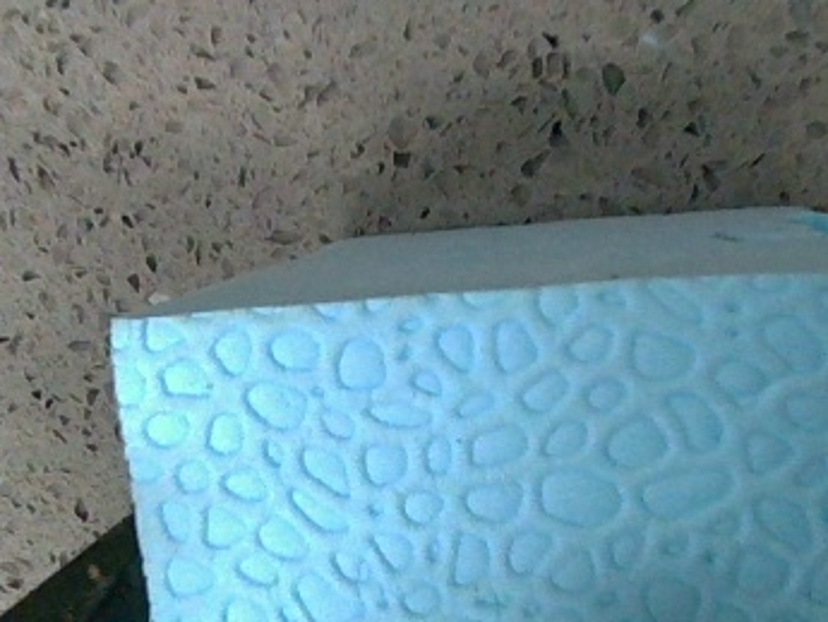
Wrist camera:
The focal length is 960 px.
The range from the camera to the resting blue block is 2.6 inches.
